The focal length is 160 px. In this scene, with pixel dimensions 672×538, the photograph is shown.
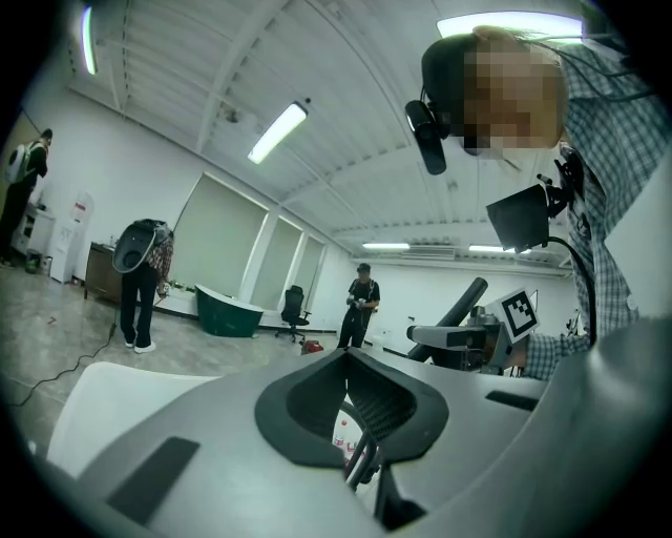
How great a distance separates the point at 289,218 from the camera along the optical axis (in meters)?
3.71

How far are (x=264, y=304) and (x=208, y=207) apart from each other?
2381 mm

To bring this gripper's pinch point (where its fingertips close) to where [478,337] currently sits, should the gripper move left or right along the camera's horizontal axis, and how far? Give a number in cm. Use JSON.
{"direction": "right", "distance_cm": 19.7}

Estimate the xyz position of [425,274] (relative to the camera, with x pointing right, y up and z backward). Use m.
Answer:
(2.384, -0.196, -4.080)

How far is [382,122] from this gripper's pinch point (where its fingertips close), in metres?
2.18

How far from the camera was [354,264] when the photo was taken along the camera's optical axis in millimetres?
5419

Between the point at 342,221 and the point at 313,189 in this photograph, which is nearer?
the point at 313,189

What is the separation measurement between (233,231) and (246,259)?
0.64 m

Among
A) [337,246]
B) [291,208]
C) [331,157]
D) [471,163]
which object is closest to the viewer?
[471,163]

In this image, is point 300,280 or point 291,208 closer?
point 291,208

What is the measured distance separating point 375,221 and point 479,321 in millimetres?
3507

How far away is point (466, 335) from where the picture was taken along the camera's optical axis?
0.19 meters

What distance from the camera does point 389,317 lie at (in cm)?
434.9

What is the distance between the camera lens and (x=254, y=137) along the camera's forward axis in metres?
1.80

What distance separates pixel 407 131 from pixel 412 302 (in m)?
3.89

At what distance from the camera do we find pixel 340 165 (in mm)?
2178

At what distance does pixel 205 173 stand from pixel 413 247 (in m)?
4.77

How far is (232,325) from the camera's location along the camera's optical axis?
228.2cm

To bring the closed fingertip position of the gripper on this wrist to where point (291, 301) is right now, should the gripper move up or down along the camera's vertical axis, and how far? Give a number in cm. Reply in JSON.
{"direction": "down", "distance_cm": 73.0}

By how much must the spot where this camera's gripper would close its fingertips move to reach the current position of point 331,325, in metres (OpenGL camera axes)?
(-0.278, -1.749, -4.664)

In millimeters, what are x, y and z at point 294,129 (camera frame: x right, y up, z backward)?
(-606, 1846, -1674)

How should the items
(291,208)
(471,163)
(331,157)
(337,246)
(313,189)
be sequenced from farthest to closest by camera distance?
(337,246) > (291,208) > (313,189) > (331,157) > (471,163)

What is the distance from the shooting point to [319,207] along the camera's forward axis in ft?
11.25

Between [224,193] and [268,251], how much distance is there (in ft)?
5.14

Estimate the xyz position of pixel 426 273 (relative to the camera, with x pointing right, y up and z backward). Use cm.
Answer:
(241.1, -16.7, -407.1)

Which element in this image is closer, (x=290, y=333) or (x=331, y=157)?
(x=331, y=157)

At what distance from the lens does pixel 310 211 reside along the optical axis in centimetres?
369.9
